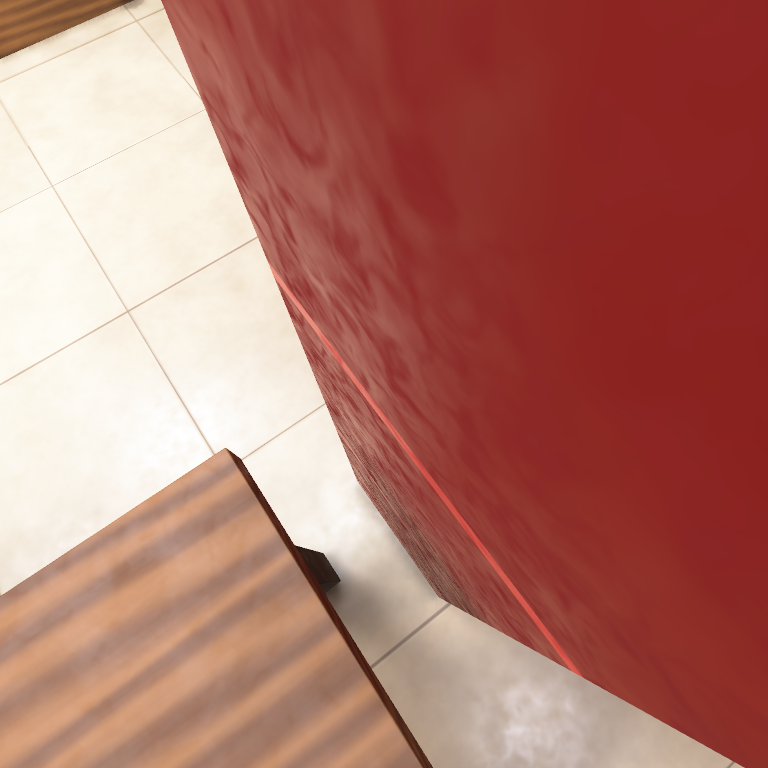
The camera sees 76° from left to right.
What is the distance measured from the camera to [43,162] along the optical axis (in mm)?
1705

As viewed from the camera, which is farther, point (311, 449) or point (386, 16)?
point (311, 449)

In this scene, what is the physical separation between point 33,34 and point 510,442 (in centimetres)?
262.2

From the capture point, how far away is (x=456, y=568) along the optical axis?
1.641 ft

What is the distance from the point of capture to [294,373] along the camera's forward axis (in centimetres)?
140.1

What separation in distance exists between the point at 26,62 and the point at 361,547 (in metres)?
2.211

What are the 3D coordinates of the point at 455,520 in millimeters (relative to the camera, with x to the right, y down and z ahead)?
(49, 93, 336)

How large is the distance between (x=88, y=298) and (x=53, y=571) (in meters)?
1.293

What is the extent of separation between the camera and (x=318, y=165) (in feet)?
0.528

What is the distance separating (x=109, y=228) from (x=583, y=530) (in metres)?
1.820

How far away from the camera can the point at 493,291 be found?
112mm

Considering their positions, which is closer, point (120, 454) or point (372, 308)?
point (372, 308)

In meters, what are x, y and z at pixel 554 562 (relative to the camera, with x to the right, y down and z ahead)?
(0.067, 0.071, 0.194)

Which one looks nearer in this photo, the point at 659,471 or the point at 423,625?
the point at 659,471

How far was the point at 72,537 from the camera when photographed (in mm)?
1250

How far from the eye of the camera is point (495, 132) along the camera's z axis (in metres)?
0.081

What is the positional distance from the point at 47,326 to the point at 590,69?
1755 mm

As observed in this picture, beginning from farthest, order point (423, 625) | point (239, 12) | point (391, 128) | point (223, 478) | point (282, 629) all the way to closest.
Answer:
point (423, 625) → point (223, 478) → point (282, 629) → point (239, 12) → point (391, 128)

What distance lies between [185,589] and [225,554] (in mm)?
44

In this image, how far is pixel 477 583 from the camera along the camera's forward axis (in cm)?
42.9

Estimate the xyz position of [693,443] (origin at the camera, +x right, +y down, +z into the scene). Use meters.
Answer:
(0.053, 0.010, 0.084)

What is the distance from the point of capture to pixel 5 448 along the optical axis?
1.338 metres

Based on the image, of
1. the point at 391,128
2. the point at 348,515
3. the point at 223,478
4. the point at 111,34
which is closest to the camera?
the point at 391,128
